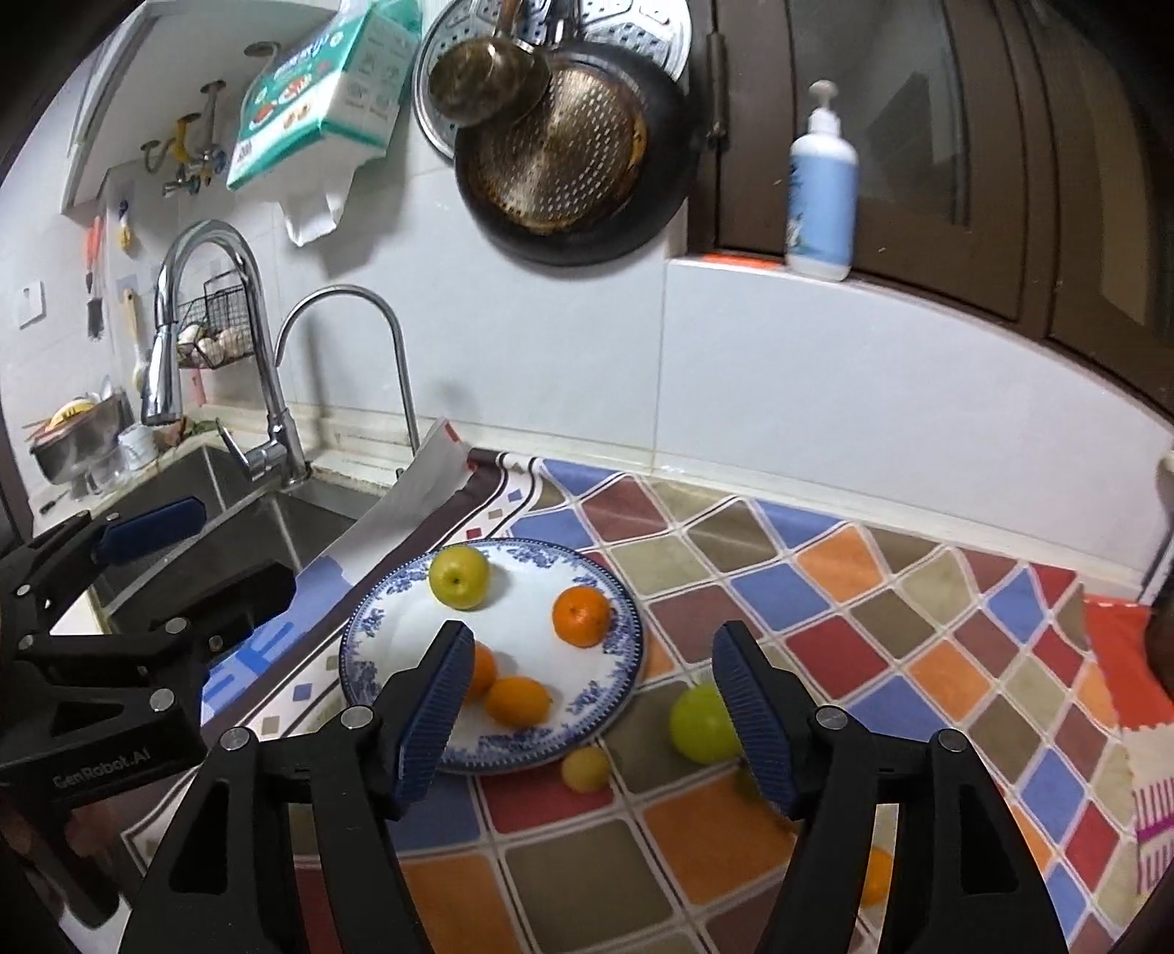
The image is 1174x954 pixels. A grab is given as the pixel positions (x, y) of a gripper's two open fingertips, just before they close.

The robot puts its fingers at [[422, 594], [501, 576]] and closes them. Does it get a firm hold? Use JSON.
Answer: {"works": true}

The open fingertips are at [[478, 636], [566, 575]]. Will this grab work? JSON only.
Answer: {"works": false, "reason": "misses"}

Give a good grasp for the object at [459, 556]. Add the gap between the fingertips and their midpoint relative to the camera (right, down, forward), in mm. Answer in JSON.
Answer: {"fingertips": [[416, 599], [508, 577]], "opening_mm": 74, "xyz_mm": [-100, 64, 331]}

